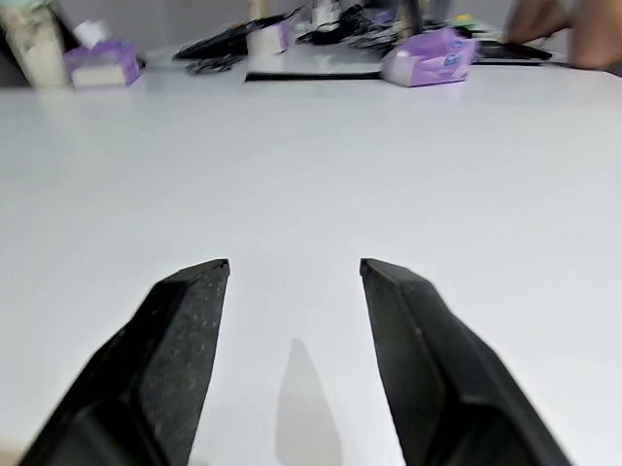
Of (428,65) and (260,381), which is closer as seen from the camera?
(260,381)

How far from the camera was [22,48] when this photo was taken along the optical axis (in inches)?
18.90

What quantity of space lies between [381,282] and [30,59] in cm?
72.9

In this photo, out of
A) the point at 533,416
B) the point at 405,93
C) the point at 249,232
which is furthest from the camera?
the point at 405,93

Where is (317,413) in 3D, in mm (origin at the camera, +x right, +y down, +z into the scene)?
(4, 62, 113)

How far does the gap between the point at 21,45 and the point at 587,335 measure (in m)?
0.797

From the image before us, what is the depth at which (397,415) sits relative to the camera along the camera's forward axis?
69 millimetres

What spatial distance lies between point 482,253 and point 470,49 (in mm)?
440

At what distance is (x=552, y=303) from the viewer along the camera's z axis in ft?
0.487

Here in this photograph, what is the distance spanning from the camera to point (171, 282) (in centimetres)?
7.6

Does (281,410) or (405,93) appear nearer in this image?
(281,410)

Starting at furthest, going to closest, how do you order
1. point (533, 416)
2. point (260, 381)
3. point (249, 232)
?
point (249, 232) > point (260, 381) > point (533, 416)

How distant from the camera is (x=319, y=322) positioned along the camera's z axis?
5.64 inches

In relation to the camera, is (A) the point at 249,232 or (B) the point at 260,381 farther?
(A) the point at 249,232

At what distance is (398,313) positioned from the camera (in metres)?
0.069

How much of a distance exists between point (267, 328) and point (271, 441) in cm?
4.7

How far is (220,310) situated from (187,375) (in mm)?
28

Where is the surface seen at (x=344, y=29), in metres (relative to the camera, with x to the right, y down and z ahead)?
(0.100, -0.571, 0.767)

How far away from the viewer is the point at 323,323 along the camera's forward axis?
0.143 m

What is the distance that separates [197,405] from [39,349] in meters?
0.118

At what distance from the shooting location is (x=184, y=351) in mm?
67

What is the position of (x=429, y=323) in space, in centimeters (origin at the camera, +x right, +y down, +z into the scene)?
(2.6, 1.6, 6.2)

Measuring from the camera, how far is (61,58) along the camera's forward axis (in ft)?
1.746
